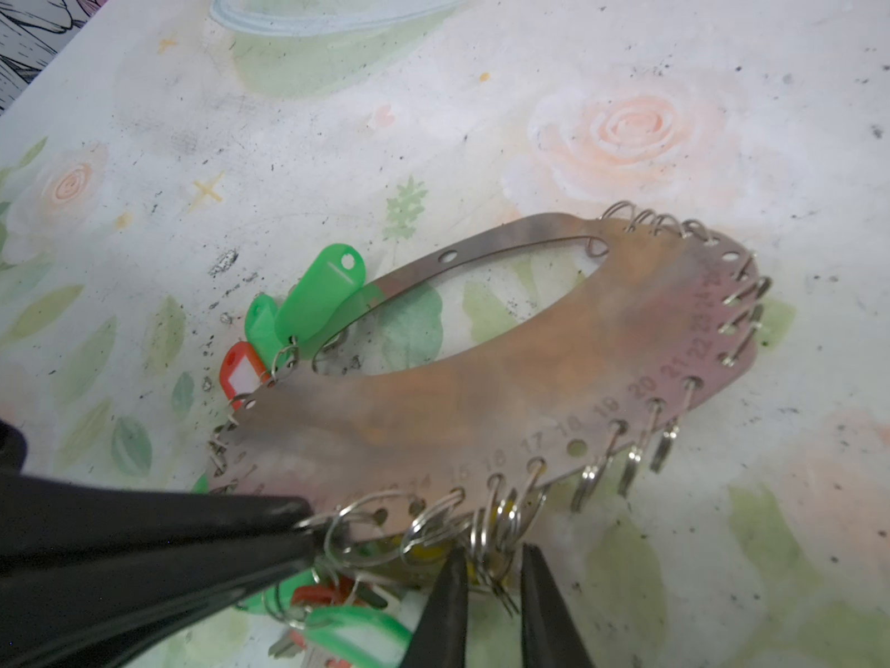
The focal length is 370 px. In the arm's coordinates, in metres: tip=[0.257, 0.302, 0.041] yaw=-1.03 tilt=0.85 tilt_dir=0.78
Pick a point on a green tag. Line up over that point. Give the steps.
Green tag: at (334, 276)
Where the gripper would land: (515, 551)
Offset right in the image ≈ -0.073 m
Offset up in the image ≈ 0.100 m
Image right, in the arm's axes = (cos(yaw), sin(yaw)) = (cos(-1.03), sin(-1.03)) = (0.515, -0.857)
Image up, in the arm's axes = (-sin(yaw), cos(yaw)) = (0.857, 0.515)
Move = offset right · image right + offset up · image up = -0.073 · (0.515, -0.857) + 0.100 · (0.857, 0.515) = (0.048, 0.114) m
Goal = tip + move = (0.257, 0.302) + (0.048, 0.114) = (0.305, 0.416) m
Distance to move = √(0.048² + 0.114²) = 0.124 m
Lined up before moving (within 0.02 m)? 0.124 ≥ 0.02, so no
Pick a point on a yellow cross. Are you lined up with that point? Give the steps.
Yellow cross: at (204, 188)
Where the gripper would land: (515, 551)
Offset right in the image ≈ -0.189 m
Offset up in the image ≈ 0.185 m
Image right, in the arm's axes = (cos(yaw), sin(yaw)) = (cos(-1.03), sin(-1.03)) = (0.515, -0.857)
Image up, in the arm's axes = (-sin(yaw), cos(yaw)) = (0.857, 0.515)
Move = offset right · image right + offset up · image up = -0.189 · (0.515, -0.857) + 0.185 · (0.857, 0.515) = (0.061, 0.257) m
Goal = tip + move = (0.257, 0.302) + (0.061, 0.257) = (0.318, 0.559) m
Distance to move = √(0.061² + 0.257²) = 0.264 m
Lined up (within 0.02 m)? 0.264 ≥ 0.02, so no
